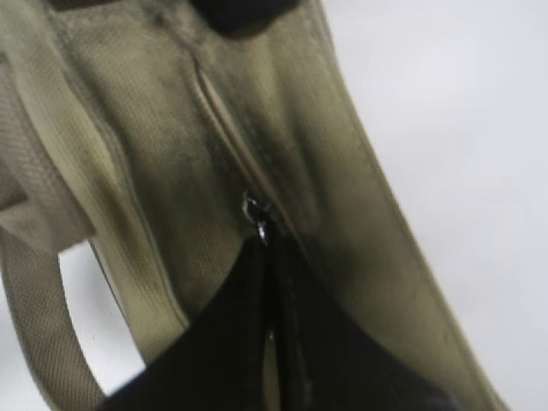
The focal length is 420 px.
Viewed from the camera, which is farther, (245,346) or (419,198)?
(419,198)

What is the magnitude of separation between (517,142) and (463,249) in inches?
3.72

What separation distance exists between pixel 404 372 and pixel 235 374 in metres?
0.025

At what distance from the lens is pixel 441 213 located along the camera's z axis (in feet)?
0.977

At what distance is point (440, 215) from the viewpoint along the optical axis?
0.298m

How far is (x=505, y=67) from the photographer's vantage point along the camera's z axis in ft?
1.064

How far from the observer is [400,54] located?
0.310 meters

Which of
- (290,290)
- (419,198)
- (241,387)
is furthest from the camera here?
(419,198)

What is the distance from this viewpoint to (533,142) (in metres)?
0.321

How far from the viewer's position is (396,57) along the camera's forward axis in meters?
0.309

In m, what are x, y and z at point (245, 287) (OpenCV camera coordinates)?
(-0.007, 0.021, 0.092)

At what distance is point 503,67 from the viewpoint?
32.4 centimetres

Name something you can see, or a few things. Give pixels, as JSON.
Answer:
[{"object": "closed zipper", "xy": [218, 121]}]

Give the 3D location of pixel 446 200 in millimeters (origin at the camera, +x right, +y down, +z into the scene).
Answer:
(121, 8, 300)

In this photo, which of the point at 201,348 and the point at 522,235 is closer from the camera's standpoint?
the point at 201,348

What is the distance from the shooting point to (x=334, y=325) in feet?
0.256

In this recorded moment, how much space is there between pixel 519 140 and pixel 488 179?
4.2 centimetres
